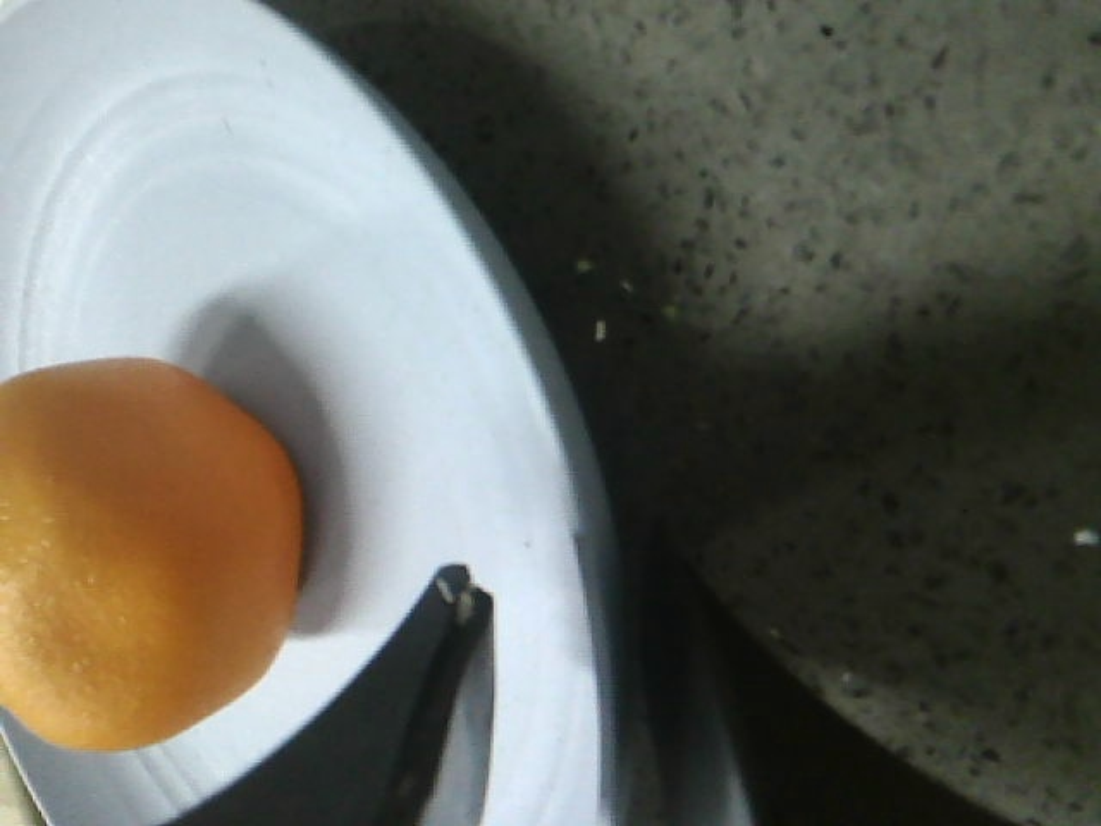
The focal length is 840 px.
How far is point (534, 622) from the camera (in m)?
0.149
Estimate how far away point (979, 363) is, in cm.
10.7
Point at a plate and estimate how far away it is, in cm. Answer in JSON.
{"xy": [224, 210], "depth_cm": 17.9}
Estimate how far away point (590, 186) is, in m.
0.134
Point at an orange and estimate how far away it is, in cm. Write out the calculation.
Pixel: (150, 499)
Edge pixels: (151, 360), (151, 742)
Apparent span = 742 - 360 = 382 px
Actual span: about 7.0 cm
Depth = focal length * actual span / apparent span = 840 * 7.0 / 382 = 15.4 cm
